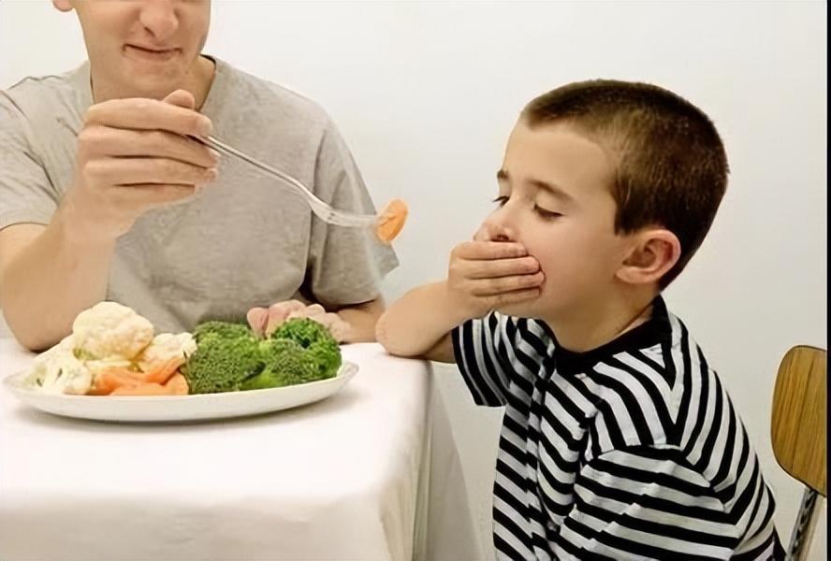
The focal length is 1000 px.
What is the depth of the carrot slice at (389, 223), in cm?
97.7
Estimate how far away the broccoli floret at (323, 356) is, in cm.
82.8
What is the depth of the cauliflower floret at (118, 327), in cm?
79.2
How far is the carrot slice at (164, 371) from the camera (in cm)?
77.9
